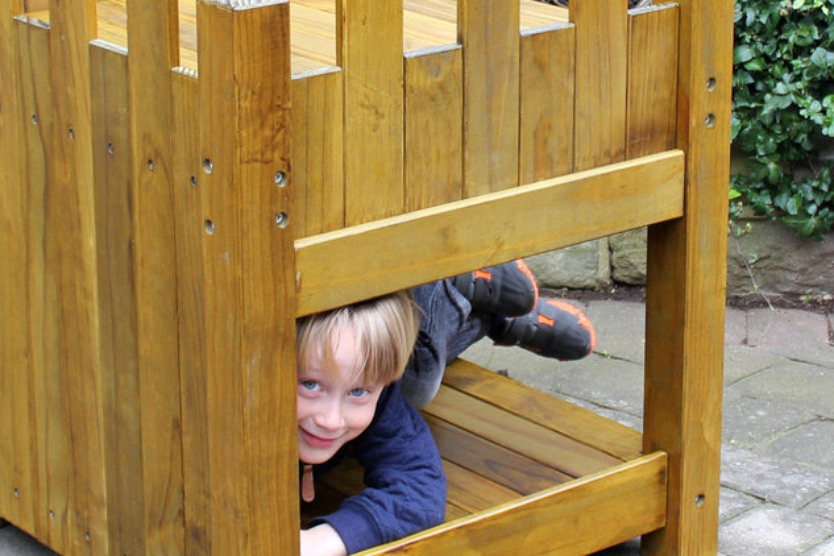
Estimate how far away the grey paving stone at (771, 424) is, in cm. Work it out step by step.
Opposite edges: (723, 422), (820, 418)
Physical size ≈ 22.7 cm
Apparent size = √((820 − 723)² + (422 − 418)²) = 97 px
Focal length ≈ 1610 px
Depth = focal length × physical size ÷ apparent size = 1610 × 22.7 ÷ 97 = 376.8 cm
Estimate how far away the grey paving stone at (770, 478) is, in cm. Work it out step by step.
Opposite edges: (721, 456), (833, 491)
Physical size ≈ 25.3 cm
Apparent size = √((833 − 721)² + (491 − 456)²) = 117 px
Depth = focal length × physical size ÷ apparent size = 1610 × 25.3 ÷ 117 = 348.1 cm
